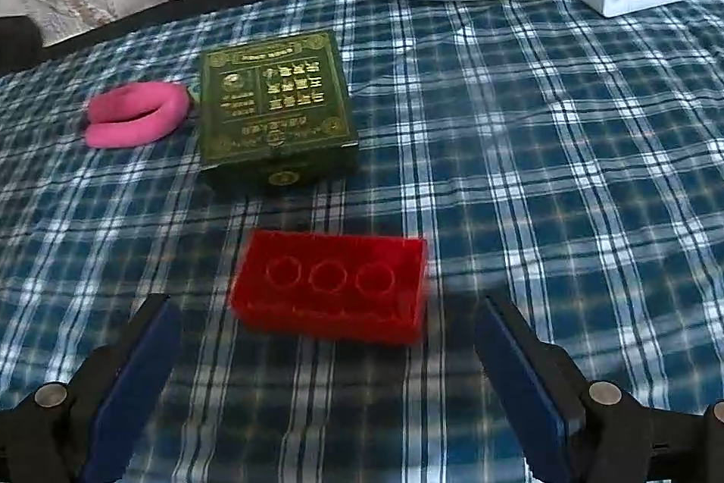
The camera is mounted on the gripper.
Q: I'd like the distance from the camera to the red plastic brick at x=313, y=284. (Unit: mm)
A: 153mm
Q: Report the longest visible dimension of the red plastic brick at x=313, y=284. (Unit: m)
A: 0.065m
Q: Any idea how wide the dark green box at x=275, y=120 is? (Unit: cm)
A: 6.4cm
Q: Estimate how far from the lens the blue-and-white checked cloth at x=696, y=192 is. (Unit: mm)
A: 159mm
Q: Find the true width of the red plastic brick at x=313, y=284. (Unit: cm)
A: 3.6cm
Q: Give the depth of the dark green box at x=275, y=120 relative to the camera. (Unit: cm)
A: 19.2cm
